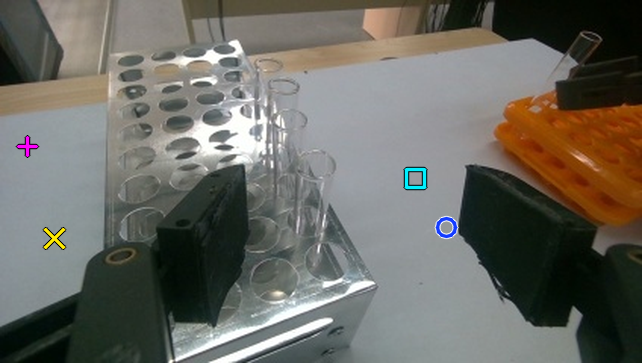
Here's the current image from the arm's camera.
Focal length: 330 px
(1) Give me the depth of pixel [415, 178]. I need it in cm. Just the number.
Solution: 28.6
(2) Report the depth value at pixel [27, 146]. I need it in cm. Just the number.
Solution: 28.3
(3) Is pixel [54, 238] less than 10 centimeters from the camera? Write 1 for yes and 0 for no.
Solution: 0
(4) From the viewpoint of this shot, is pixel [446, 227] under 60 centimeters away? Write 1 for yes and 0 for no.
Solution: 1
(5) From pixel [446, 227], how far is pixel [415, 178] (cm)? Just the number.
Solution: 5.3
